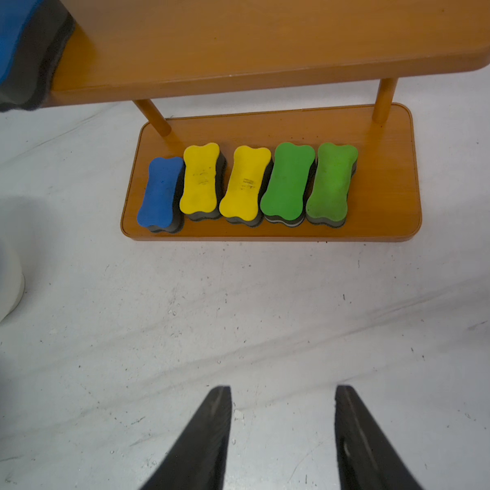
Operator: Estimate the physical length of the green eraser at (293, 159) from the picture. Use m.
Robot: 0.072 meters
Operator: What gripper opening do I need for the blue eraser at (160, 217)? Use m.
Robot: 0.037 meters
Operator: Is the green eraser at (293, 159) small enough across to fit a 0.06 meters opening? Answer yes or no.
Robot: Yes
Operator: Camera distance of the blue eraser at (160, 217)? Use m.
Robot: 0.263 meters
Operator: What is the true length of the blue eraser at (160, 217), not its size in pixels? Use m.
Robot: 0.075 meters
